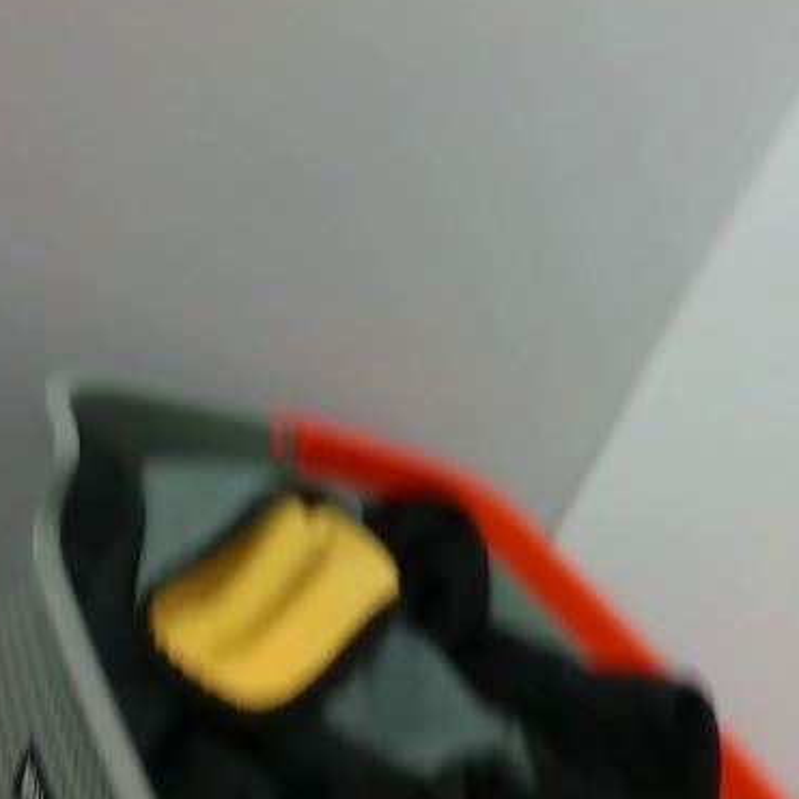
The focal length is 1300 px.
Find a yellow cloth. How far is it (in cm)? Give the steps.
Position in the image: (250, 623)
Opposite edges: (220, 547), (332, 660)
Apparent size = sqrt((332 - 220)^2 + (660 - 547)^2) = 159 px
Physical size ≈ 6.1 cm
Depth = focal length * physical size / apparent size = 1300 * 6.1 / 159 = 49.9 cm
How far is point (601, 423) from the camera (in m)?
0.773
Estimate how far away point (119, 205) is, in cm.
62.9
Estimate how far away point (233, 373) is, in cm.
68.7
